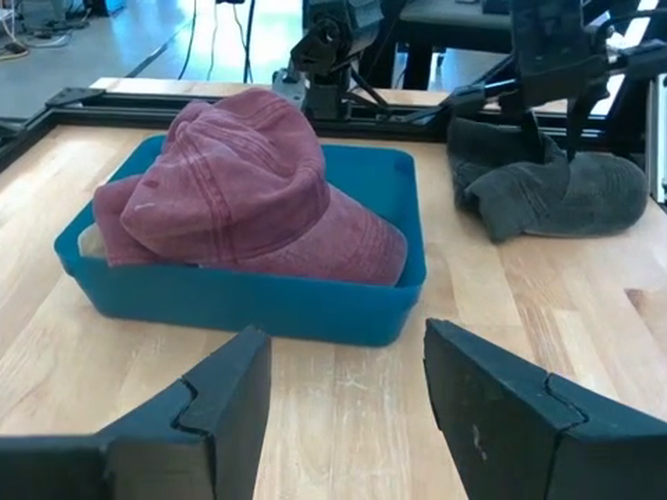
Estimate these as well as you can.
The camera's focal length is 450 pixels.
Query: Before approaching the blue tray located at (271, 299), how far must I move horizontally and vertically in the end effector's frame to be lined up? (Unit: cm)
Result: left: 3 / down: 7
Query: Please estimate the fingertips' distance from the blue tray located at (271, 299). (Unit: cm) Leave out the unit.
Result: 19
